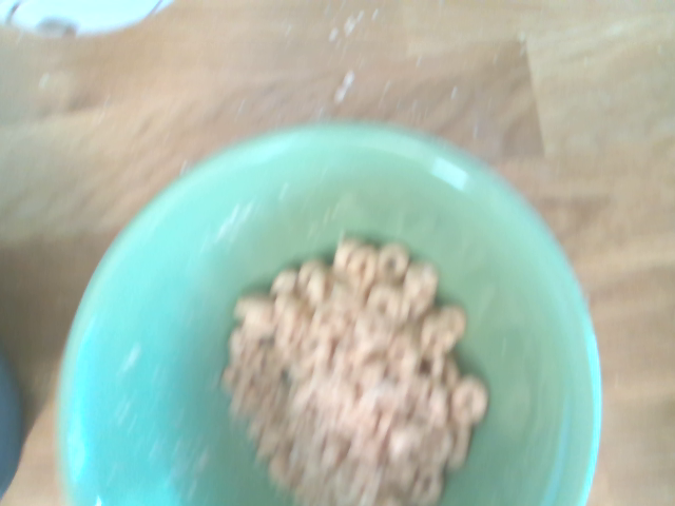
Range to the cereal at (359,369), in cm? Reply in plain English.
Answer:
The distance from the camera to the cereal at (359,369) is 22.3 centimetres.
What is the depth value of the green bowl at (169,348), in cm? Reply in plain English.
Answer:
Looking through the camera, the green bowl at (169,348) is about 22.2 centimetres away.
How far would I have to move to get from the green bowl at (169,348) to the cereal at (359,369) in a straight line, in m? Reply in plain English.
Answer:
The vector from the green bowl at (169,348) to the cereal at (359,369) has a length of 0.066 metres.
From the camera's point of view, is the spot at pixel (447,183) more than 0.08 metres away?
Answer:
Yes
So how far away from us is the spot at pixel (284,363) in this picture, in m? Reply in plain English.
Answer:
From where the picture was taken, the spot at pixel (284,363) is about 0.236 metres away.
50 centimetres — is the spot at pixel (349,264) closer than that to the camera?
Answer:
Yes
